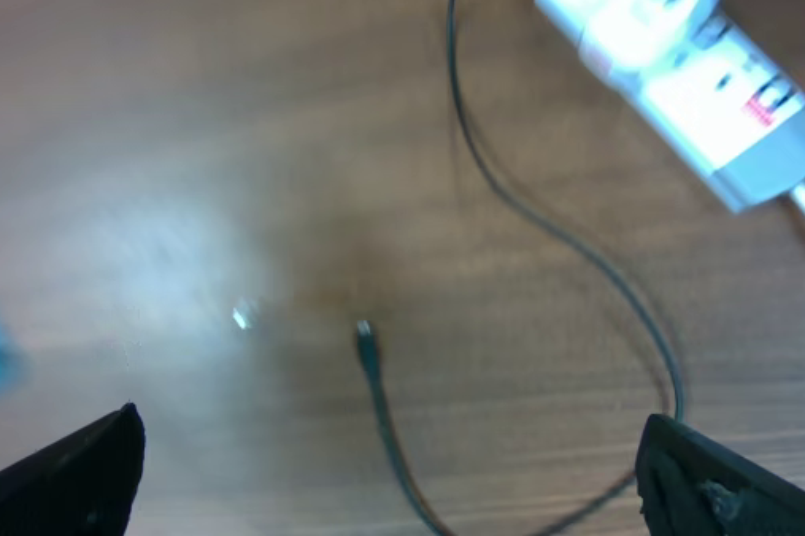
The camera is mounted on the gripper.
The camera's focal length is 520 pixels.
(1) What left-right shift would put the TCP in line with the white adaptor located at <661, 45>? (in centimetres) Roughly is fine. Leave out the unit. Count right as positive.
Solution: +15
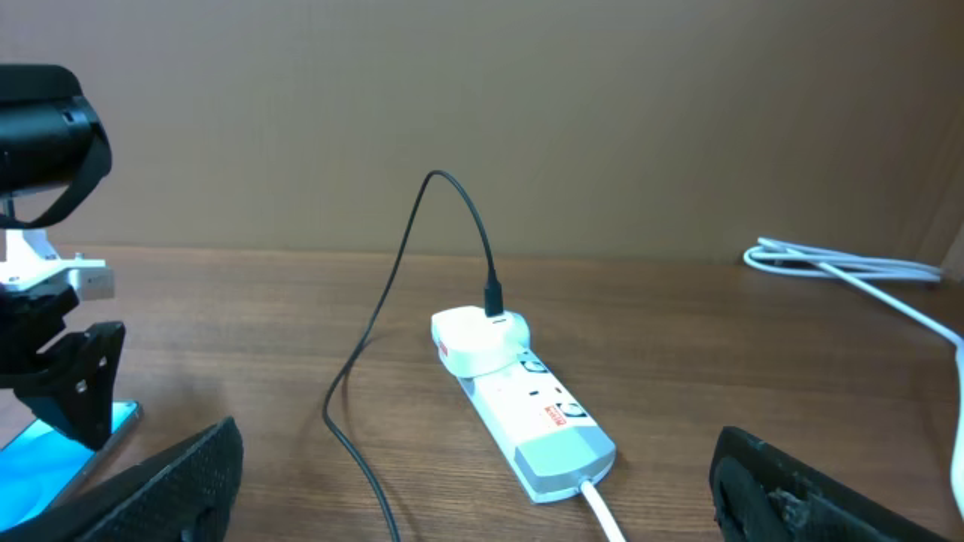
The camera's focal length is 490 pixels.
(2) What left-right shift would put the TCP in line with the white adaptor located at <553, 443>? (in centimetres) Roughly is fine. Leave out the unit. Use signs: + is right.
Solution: +5
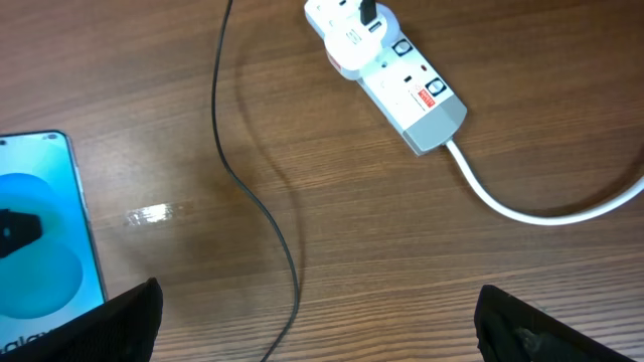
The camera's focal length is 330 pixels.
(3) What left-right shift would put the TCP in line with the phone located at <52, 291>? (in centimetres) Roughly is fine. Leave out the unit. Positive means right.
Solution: -18
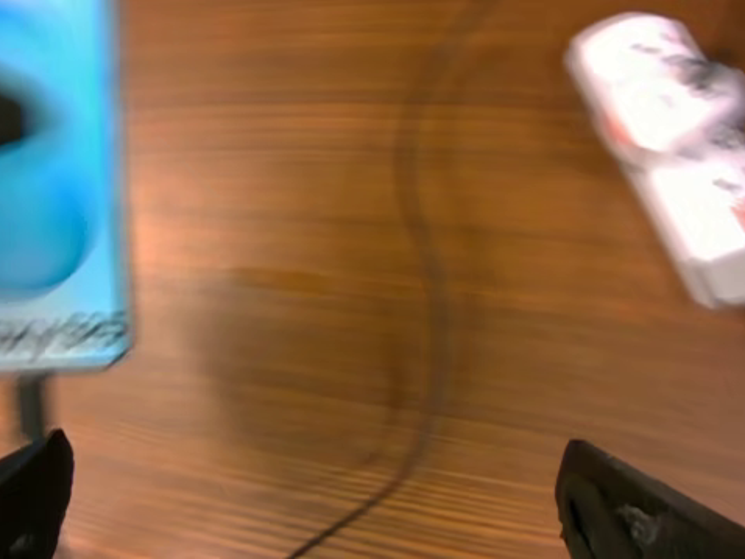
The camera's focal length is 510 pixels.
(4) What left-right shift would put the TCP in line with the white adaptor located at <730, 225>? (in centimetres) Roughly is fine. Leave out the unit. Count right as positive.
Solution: +26
